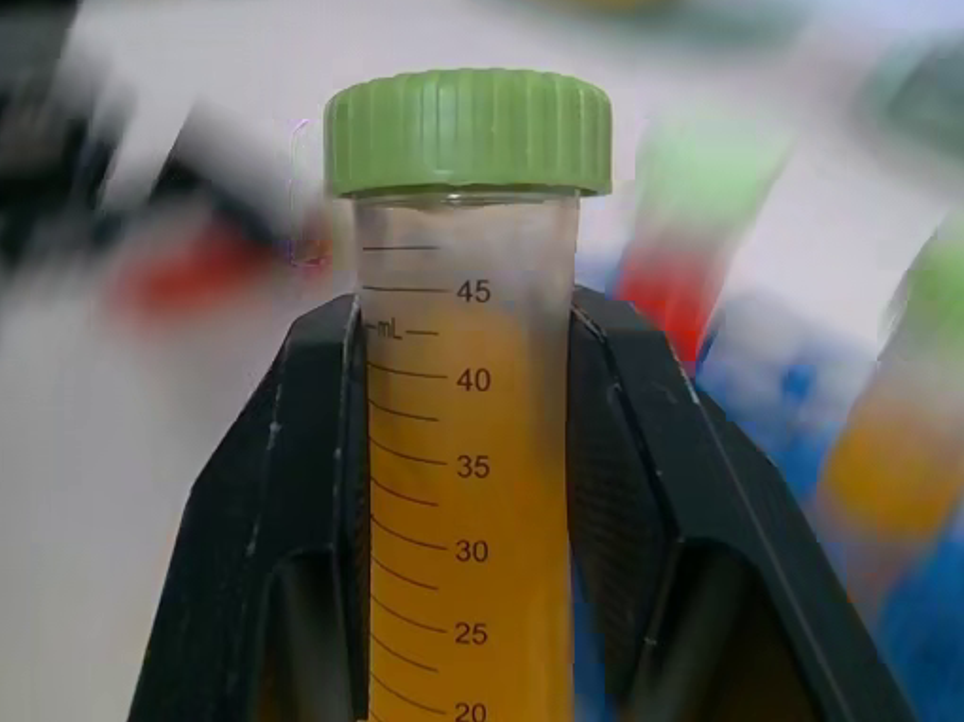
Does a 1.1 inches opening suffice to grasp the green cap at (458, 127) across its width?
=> yes
